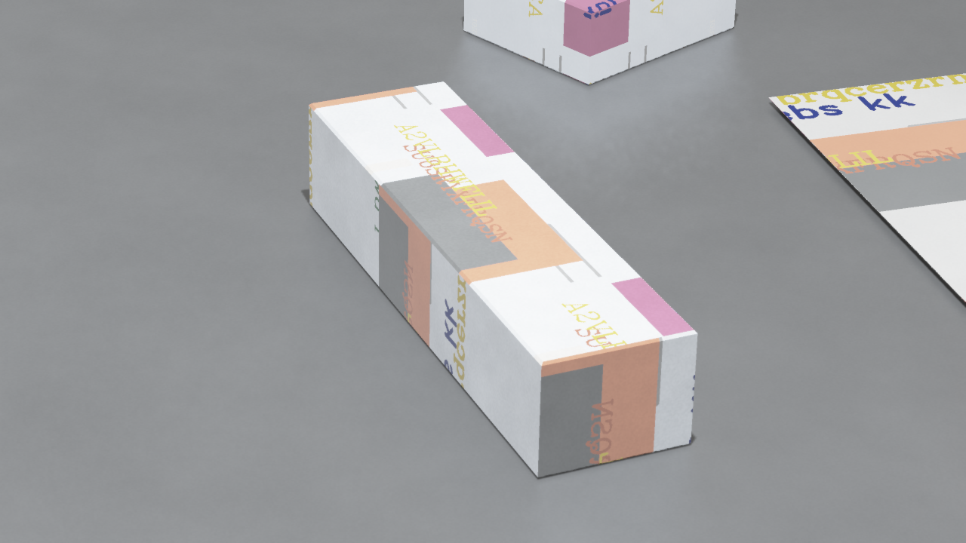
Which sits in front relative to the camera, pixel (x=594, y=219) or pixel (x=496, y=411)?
Looks like pixel (x=496, y=411).
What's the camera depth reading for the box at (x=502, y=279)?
The box at (x=502, y=279) sits about 30.9 in away.
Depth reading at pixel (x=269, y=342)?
About 32.5 in from the camera.
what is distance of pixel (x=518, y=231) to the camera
31.9 in.
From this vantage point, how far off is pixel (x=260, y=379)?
Its depth is about 31.7 in.
